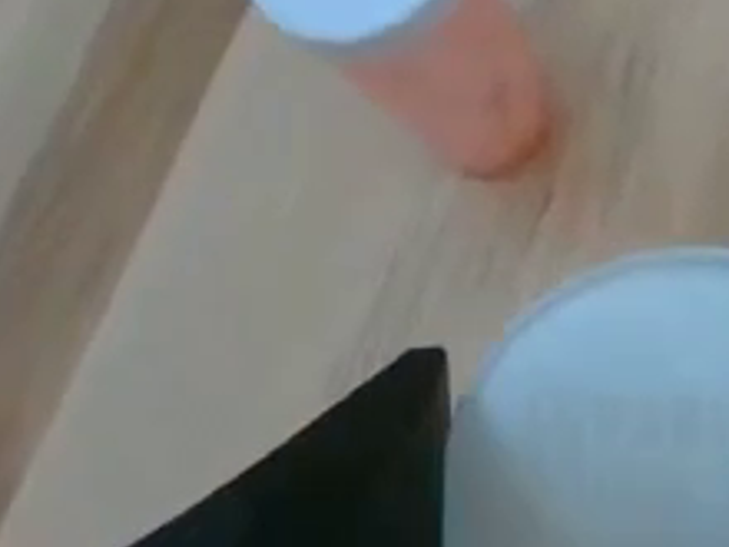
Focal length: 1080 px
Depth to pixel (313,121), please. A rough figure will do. About 19 cm.
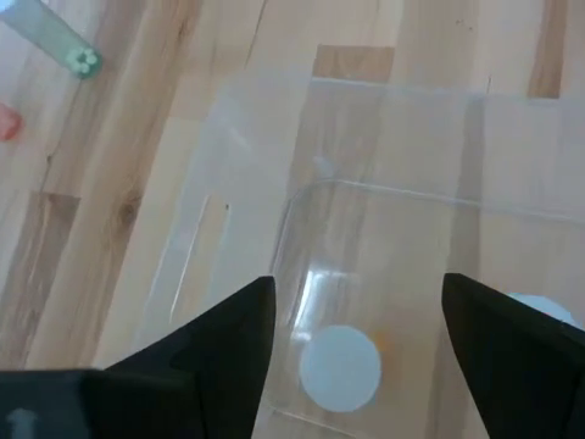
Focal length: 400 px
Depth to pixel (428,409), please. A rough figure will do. About 17 cm.
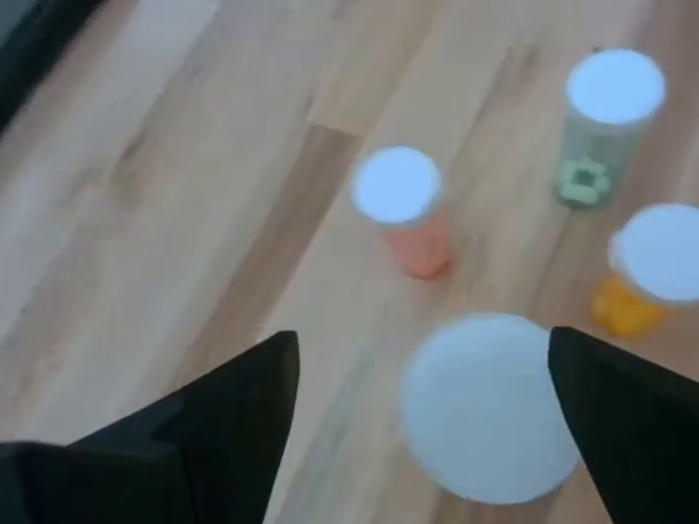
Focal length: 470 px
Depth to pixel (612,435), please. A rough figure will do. About 8 cm.
